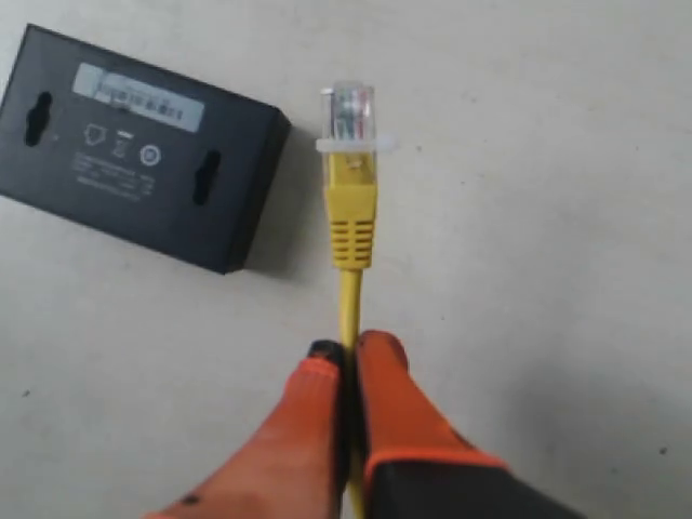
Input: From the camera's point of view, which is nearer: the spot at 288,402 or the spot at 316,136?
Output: The spot at 288,402
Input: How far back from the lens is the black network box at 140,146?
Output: 0.160 m
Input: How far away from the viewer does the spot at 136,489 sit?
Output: 0.183 m
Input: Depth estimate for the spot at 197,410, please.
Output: 0.182 m
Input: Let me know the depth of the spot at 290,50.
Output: 0.183 m
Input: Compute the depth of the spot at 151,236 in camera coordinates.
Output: 0.160 m
